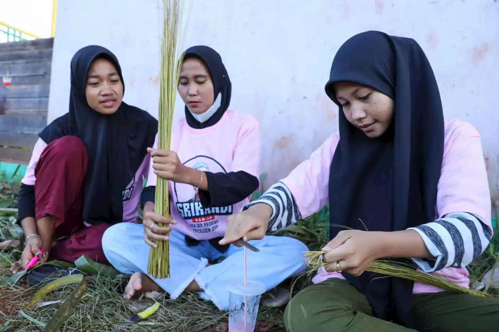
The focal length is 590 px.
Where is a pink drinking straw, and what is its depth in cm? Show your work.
Pixel: (245, 285)
Edges: (245, 246), (245, 330)
Apparent span = 330 - 246 = 84 px
True span: about 17.3 cm
Depth = focal length * true span / apparent span = 590 * 17.3 / 84 = 121.5 cm
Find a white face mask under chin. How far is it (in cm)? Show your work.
Pixel: (208, 111)
Edges: (195, 119), (221, 101)
Apparent span = sqrt((221 - 195)^2 + (119 - 101)^2) = 32 px
True span: about 8.8 cm
Depth = focal length * true span / apparent span = 590 * 8.8 / 32 = 162.2 cm
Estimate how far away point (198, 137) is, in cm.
164.9
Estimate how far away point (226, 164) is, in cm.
162.5
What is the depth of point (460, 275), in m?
1.267
